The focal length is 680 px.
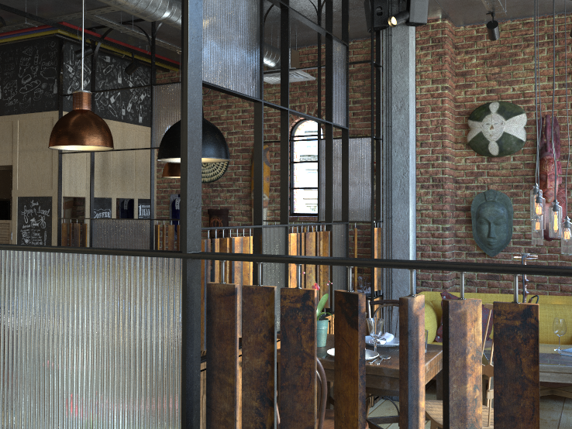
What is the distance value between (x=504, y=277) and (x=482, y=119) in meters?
1.50

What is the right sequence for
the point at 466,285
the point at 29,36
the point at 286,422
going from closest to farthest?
the point at 286,422 → the point at 29,36 → the point at 466,285

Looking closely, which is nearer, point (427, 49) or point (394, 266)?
point (394, 266)

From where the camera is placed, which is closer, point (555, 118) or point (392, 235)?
point (392, 235)

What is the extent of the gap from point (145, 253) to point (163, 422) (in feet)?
1.03

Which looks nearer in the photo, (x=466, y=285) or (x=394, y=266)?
(x=394, y=266)

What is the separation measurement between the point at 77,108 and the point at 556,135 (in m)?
4.57

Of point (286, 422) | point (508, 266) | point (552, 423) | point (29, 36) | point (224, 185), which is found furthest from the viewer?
point (224, 185)

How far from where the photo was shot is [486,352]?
5097mm

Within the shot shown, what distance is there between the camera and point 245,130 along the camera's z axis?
25.8 ft

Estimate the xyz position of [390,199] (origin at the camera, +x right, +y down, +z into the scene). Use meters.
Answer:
(0.82, -0.12, 5.63)

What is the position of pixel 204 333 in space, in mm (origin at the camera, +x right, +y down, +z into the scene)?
(-367, 535, 3069)

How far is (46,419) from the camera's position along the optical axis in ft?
4.52

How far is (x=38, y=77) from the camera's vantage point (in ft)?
22.5

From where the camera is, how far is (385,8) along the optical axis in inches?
217

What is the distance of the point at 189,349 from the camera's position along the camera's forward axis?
123cm

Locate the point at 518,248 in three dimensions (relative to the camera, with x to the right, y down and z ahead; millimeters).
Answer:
(2139, 315, 6707)

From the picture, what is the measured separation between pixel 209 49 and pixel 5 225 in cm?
480

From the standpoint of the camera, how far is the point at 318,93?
18.3 ft

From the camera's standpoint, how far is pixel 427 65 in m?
6.67

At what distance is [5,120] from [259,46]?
175 inches

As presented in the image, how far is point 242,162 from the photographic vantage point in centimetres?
785

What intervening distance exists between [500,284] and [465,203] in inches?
32.5
